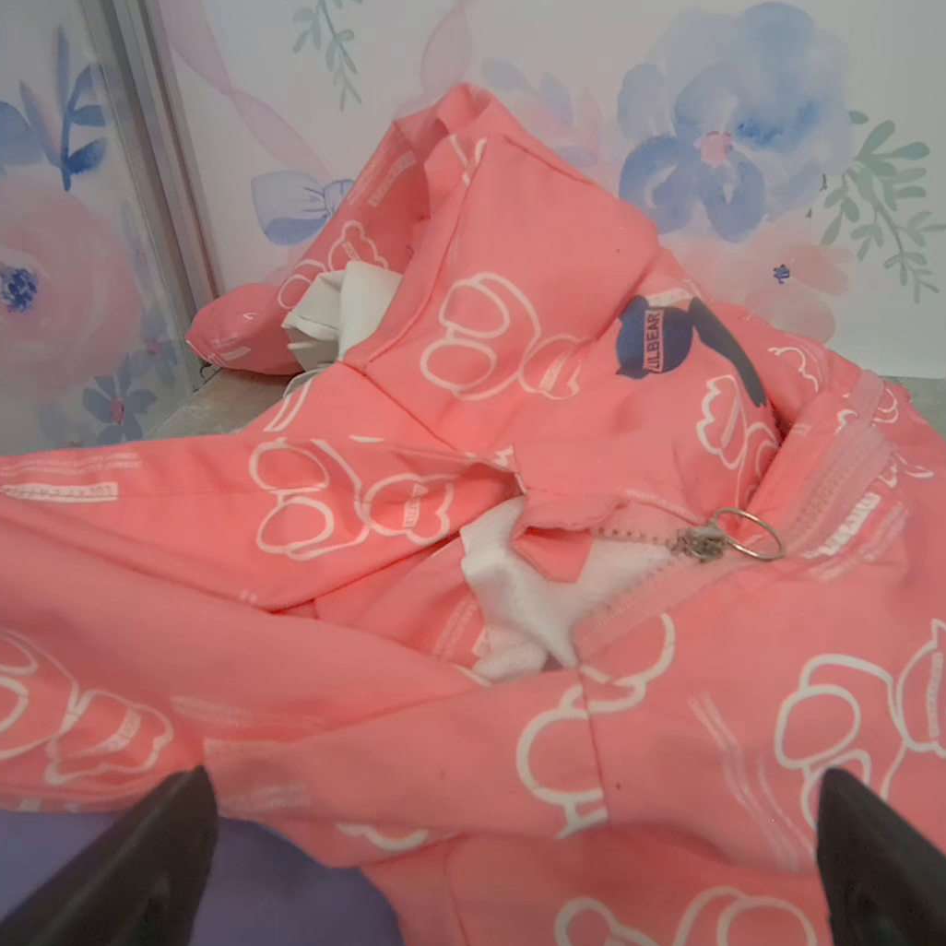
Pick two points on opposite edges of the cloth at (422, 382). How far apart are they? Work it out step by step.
True size ≈ 21.1 cm
Opposite edges: (268, 825), (514, 121)
Size in pixels = sqrt((514 - 268)^2 + (825 - 121)^2) = 746 px
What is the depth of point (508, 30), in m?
0.401
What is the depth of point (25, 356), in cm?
36.6
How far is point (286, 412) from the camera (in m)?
0.209
